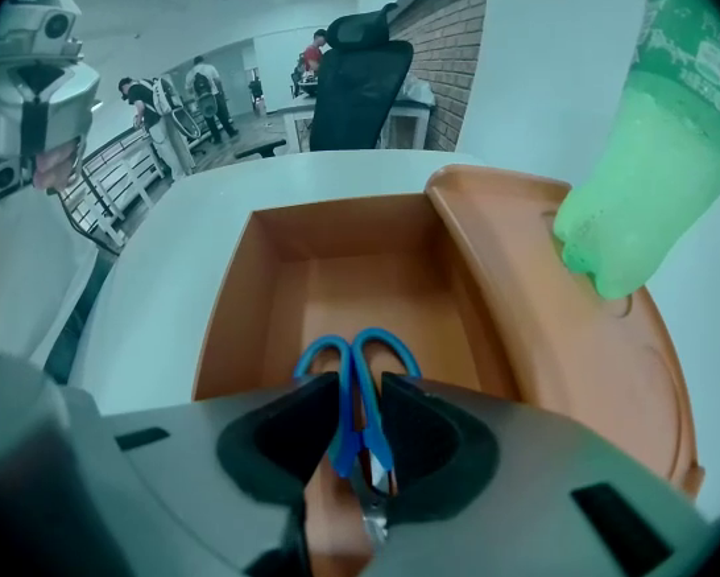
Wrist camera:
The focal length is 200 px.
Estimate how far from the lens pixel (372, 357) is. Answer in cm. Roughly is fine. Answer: The depth is 12 cm.
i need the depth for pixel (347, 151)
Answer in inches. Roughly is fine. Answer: Roughly 12 in from the viewpoint.
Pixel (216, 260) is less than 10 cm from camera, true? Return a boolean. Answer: false
